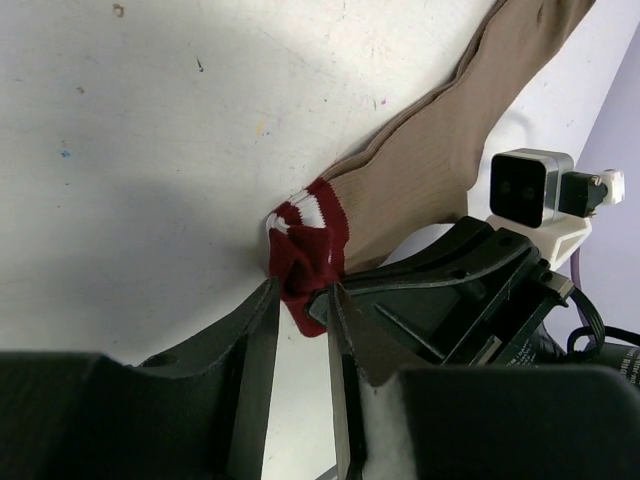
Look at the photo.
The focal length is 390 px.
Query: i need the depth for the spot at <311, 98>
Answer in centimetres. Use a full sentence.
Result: The spot at <311, 98> is at a depth of 15.8 cm.
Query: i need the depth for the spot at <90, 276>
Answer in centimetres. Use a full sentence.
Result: The spot at <90, 276> is at a depth of 12.2 cm.
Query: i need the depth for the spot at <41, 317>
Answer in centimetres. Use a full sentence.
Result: The spot at <41, 317> is at a depth of 11.6 cm.
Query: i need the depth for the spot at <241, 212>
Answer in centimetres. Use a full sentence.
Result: The spot at <241, 212> is at a depth of 15.5 cm.
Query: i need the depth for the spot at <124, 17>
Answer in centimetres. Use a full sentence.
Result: The spot at <124, 17> is at a depth of 10.2 cm.
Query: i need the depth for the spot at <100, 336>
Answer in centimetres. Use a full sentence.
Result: The spot at <100, 336> is at a depth of 13.2 cm.
